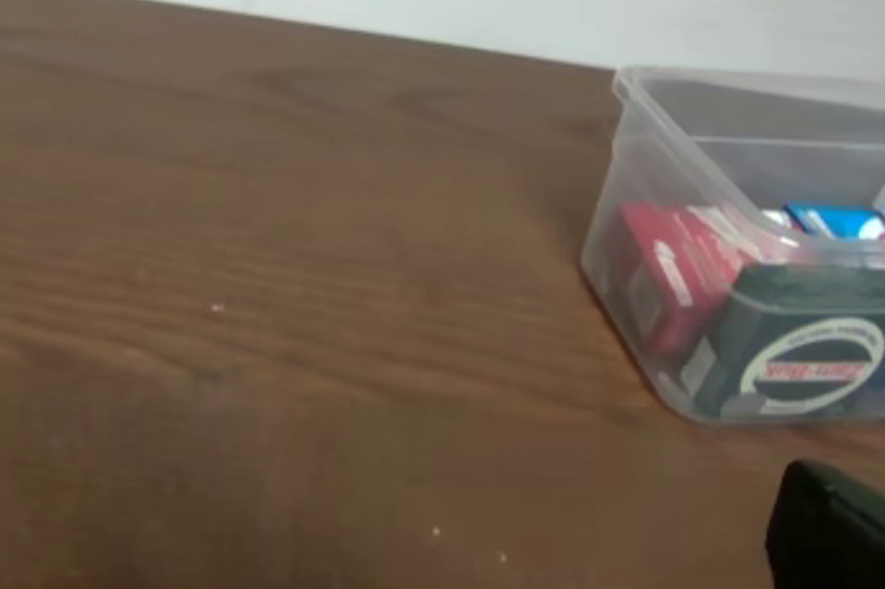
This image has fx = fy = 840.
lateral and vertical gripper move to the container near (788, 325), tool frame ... 0.153 metres to the right, then 0.093 metres down.
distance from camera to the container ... 0.295 metres.
